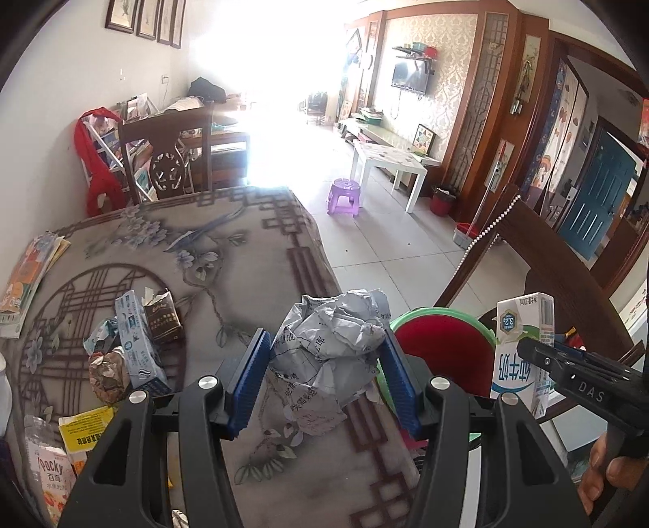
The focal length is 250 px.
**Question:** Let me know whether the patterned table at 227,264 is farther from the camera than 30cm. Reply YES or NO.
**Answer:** YES.

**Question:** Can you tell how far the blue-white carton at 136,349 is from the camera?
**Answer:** Estimated at 22.9cm.

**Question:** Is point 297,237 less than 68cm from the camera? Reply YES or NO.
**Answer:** YES.

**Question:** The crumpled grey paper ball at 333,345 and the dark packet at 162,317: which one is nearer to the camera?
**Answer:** Pretty sure it's the crumpled grey paper ball.

